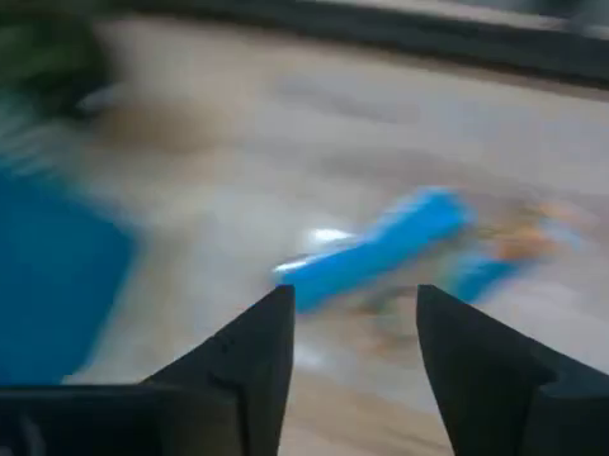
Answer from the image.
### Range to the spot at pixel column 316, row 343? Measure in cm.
25.2

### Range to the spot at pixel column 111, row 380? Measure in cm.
27.0

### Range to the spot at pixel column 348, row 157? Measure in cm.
27.4

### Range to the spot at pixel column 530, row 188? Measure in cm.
24.8

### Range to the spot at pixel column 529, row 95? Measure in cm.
26.0

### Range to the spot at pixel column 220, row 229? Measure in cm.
28.0

